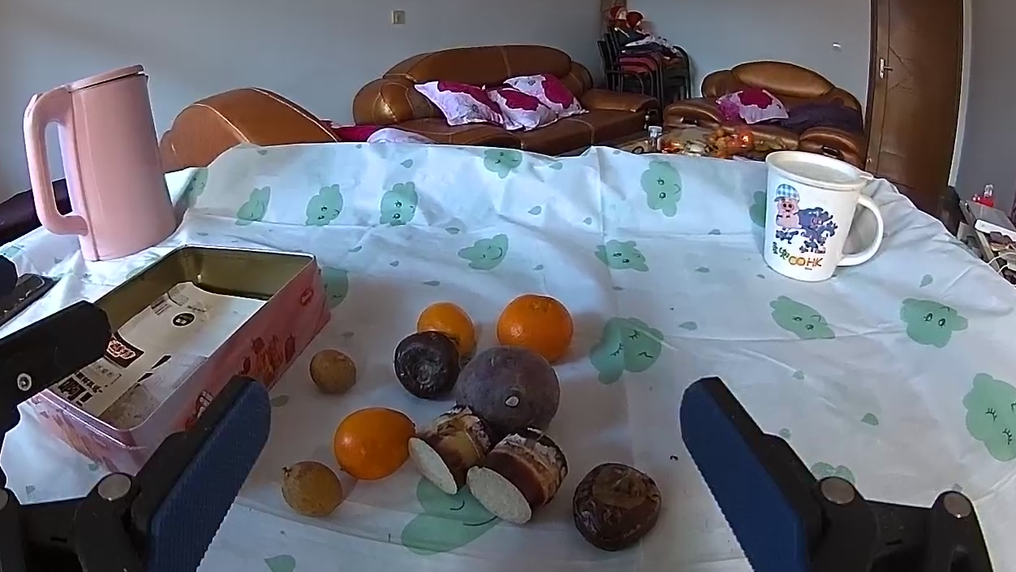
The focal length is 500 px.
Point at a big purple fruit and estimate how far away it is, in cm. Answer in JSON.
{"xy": [507, 390], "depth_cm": 22.0}
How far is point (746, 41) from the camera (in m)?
3.620
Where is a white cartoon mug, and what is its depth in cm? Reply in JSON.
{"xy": [811, 226], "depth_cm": 34.9}
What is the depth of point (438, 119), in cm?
267.2
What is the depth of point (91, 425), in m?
0.183
